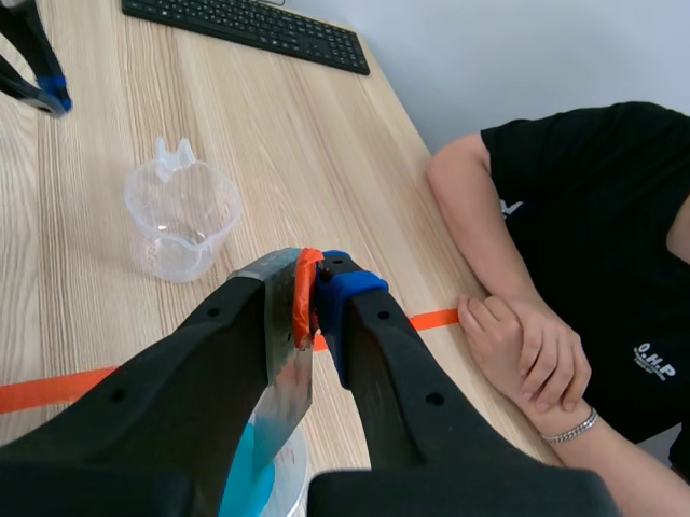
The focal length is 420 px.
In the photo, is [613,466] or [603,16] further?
[603,16]

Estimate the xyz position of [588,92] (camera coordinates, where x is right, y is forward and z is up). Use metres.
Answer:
(0.435, 0.766, 0.302)

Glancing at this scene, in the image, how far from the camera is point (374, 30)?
0.85m

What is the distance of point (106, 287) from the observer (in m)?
0.37

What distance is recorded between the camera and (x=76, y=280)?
14.25 inches

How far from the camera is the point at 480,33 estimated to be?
78.3 centimetres

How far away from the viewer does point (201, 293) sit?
0.41 meters

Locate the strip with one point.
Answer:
(283, 367)

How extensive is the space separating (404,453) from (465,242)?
1.841 feet

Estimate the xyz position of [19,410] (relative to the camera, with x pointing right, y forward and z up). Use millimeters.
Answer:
(-236, 296, -110)

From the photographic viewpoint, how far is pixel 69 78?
480 mm

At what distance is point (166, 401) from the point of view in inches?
2.61

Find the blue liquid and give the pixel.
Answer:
(239,478)

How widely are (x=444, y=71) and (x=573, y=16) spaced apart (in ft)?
0.78

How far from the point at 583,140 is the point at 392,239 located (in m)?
0.29

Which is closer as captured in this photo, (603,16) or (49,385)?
(49,385)

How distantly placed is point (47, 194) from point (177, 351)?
0.42 m

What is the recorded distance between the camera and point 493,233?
1.894ft
